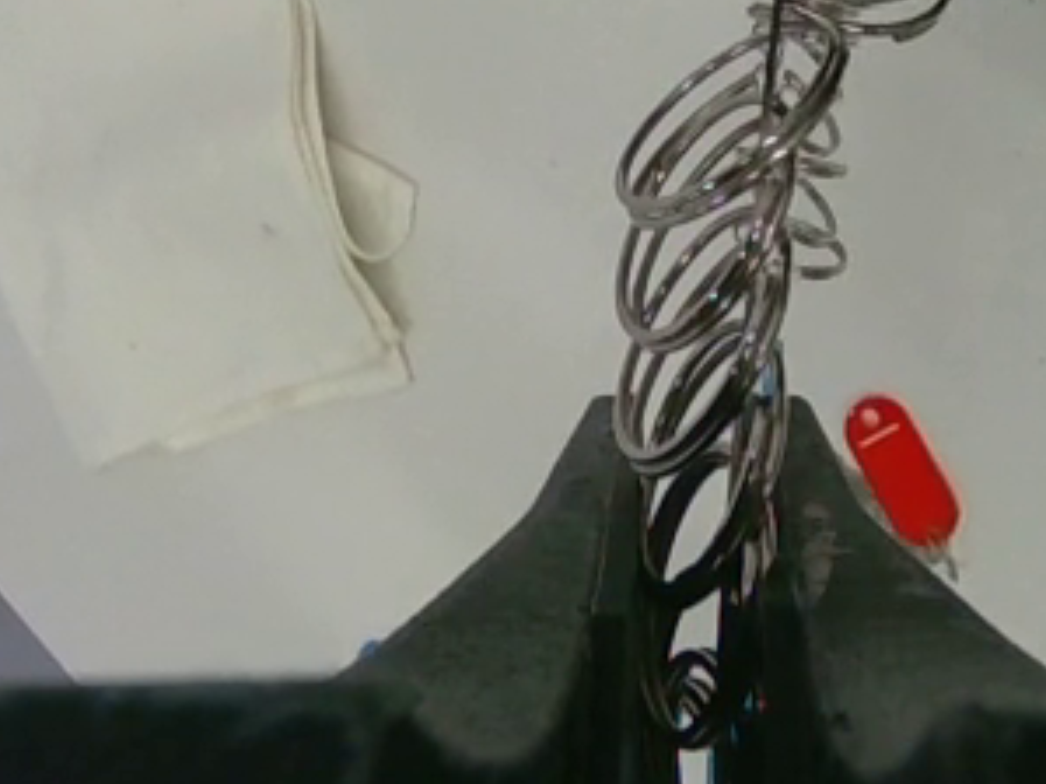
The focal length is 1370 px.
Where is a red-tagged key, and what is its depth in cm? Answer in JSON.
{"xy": [893, 456], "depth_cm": 41.5}
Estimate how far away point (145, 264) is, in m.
0.58
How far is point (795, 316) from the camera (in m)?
0.43
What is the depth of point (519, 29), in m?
0.47
